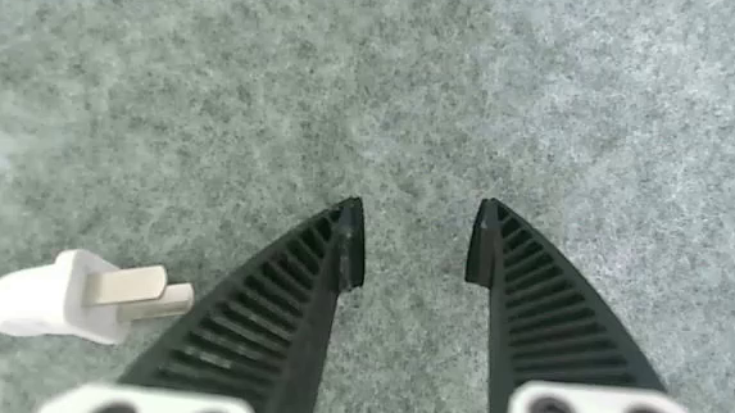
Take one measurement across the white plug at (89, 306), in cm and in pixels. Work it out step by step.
Physical span ≈ 1.6 cm
Edges: (87, 339), (94, 256)
Apparent span = √((94 - 87)² + (339 - 256)²) = 83 px
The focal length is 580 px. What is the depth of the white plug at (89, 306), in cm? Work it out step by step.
Distance from the camera = focal length × physical span / apparent span = 580 × 1.6 / 83 = 11.2 cm
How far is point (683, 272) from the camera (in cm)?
15.0
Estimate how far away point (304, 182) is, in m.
0.135
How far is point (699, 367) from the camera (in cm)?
14.9
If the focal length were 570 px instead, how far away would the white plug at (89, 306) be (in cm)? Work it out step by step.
Distance from the camera = focal length × physical span / apparent span = 570 × 1.6 / 83 = 11.0 cm
